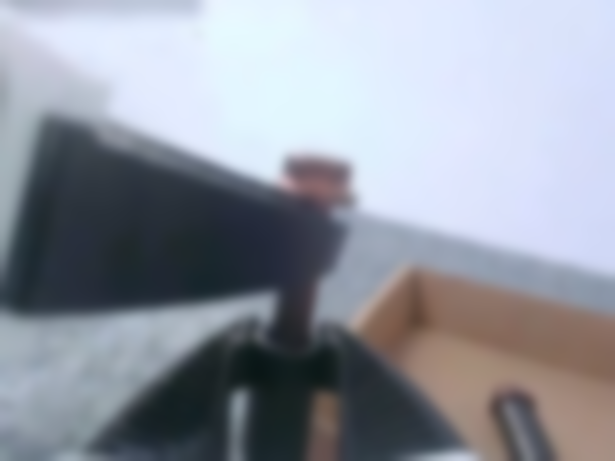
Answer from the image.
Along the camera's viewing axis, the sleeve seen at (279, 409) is 11.3 cm out.
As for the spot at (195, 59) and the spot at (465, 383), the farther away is the spot at (195, 59).
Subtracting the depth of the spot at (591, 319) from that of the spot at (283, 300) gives -13.4 cm.
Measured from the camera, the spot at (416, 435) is 8.0 cm away.
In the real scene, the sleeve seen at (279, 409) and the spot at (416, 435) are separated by 4.3 cm, point to point.
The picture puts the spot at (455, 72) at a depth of 40.3 cm.
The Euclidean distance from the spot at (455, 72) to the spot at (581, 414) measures 29.4 cm.
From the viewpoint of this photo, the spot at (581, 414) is 21.8 cm away.
